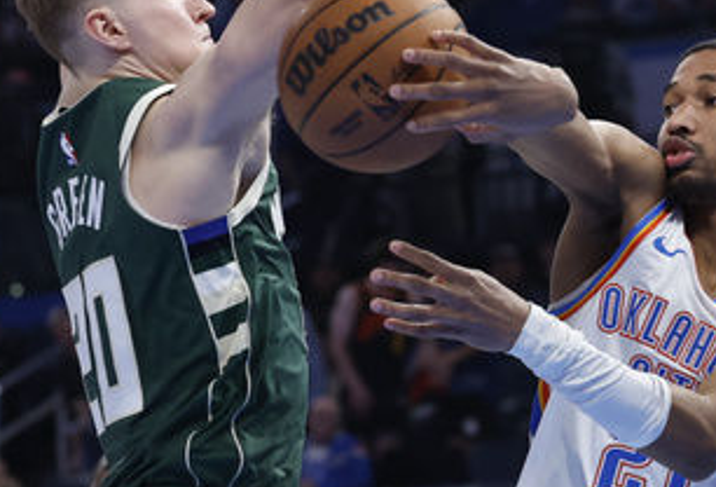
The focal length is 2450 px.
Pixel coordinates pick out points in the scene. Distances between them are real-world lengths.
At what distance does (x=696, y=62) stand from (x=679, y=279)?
0.56 metres

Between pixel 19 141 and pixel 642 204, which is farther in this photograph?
pixel 19 141

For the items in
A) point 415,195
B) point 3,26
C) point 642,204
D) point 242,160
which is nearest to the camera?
point 242,160

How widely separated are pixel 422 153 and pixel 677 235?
952 mm

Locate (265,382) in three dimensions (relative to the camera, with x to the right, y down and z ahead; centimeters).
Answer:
(-18, 26, 465)

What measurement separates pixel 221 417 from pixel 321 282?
1253 centimetres

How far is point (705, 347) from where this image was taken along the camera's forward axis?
5.43 meters

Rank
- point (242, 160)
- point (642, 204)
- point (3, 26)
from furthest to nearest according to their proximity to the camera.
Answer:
point (3, 26) > point (642, 204) > point (242, 160)

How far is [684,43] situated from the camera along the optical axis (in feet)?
59.9

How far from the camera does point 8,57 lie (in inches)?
851

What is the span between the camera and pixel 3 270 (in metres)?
19.3

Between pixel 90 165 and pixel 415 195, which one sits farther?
pixel 415 195

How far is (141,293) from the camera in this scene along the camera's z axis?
4631mm

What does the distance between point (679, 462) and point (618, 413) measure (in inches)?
8.3

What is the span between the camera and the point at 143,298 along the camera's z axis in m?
4.63

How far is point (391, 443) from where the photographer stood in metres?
15.9

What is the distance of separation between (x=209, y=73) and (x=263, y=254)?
1.44 feet

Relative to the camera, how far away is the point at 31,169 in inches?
741

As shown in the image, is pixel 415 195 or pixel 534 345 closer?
pixel 534 345

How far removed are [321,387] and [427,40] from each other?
37.8ft

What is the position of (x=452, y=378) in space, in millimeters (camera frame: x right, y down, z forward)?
(632, 898, 16330)

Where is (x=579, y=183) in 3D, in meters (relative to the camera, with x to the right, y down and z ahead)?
(0.49, -0.13, 5.46)

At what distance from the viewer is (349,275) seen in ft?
57.5
